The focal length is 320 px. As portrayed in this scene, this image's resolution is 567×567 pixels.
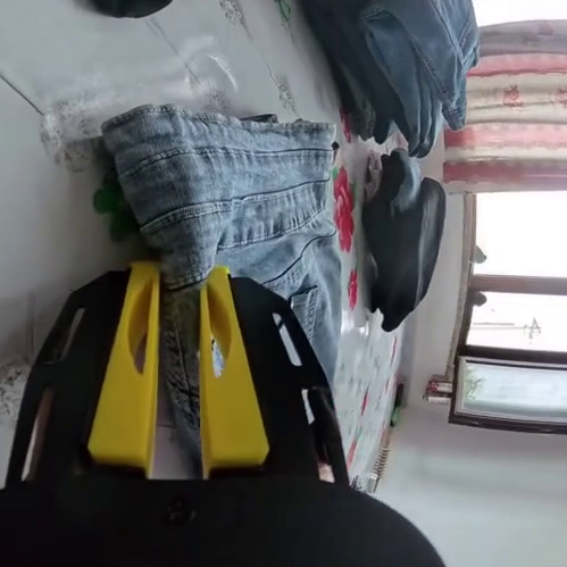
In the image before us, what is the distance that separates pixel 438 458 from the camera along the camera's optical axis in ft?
7.417

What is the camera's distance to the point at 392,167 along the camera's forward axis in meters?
0.795

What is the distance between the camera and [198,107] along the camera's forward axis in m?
0.219

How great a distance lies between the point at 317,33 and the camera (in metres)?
0.476

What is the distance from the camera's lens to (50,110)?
0.112 m

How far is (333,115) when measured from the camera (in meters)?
0.554

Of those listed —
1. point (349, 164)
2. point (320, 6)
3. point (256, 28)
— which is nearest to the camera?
point (256, 28)

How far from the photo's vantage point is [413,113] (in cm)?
54.4

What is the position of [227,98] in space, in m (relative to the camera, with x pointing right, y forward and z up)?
(-0.042, 0.255, 0.165)

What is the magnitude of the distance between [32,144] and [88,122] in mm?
38

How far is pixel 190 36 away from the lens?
20.5 centimetres

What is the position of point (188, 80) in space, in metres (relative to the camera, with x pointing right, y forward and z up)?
(-0.065, 0.207, 0.156)

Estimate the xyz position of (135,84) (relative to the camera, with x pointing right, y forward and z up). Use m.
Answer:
(-0.086, 0.162, 0.127)

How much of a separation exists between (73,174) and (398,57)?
0.534 meters

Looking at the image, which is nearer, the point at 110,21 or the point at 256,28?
the point at 110,21

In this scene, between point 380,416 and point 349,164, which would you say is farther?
point 380,416

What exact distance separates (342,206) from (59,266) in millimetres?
532

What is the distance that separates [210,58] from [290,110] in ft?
0.530

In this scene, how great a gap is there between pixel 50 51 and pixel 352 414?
970 millimetres

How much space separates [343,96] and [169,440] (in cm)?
68.9

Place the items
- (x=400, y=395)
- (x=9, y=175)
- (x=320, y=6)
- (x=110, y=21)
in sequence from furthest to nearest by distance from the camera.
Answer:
(x=400, y=395) → (x=320, y=6) → (x=110, y=21) → (x=9, y=175)

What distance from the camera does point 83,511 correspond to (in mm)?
40

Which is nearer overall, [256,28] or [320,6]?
[256,28]
